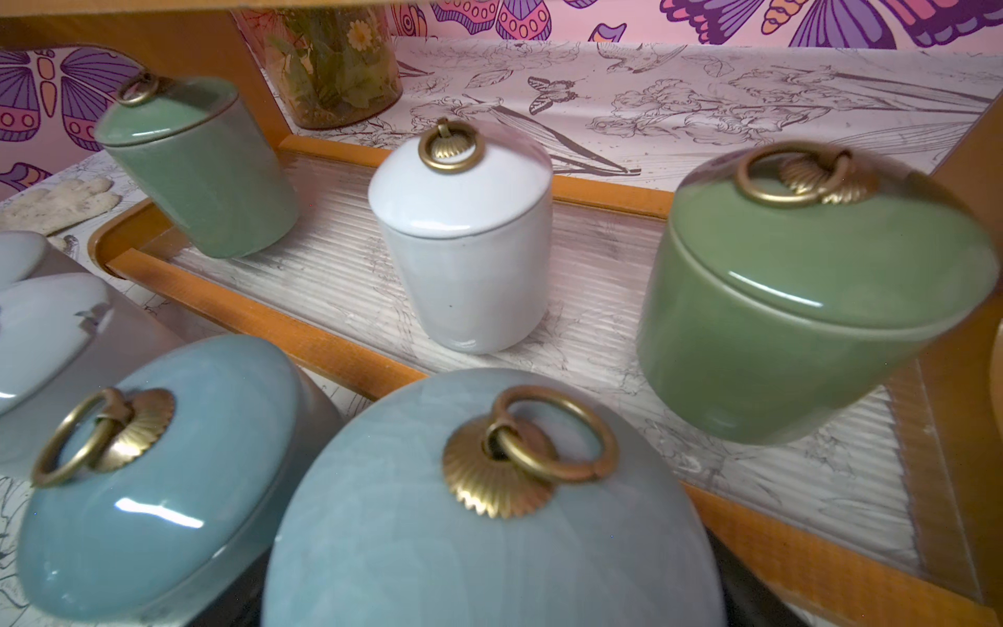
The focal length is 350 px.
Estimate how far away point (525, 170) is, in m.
0.130
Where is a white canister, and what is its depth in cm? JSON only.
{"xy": [461, 188], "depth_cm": 12.4}
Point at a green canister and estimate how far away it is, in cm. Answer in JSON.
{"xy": [823, 259], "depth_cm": 8.7}
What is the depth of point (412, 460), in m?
0.068
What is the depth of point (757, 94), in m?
0.341
